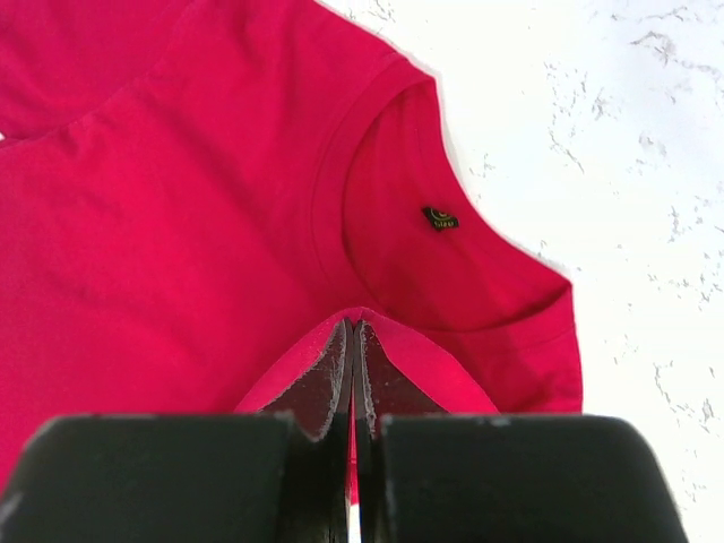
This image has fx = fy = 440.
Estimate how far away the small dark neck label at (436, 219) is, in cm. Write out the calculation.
True size: about 2.0 cm
Edge pixels: (424, 214), (456, 228)
Apparent size = sqrt((456 - 424)^2 + (228 - 214)^2) = 35 px
Distance = focal length * true size / apparent size = 440 * 2.0 / 35 = 25.1 cm
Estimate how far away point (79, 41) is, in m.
0.29
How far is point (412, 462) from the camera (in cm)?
3.2
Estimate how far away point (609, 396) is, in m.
0.25
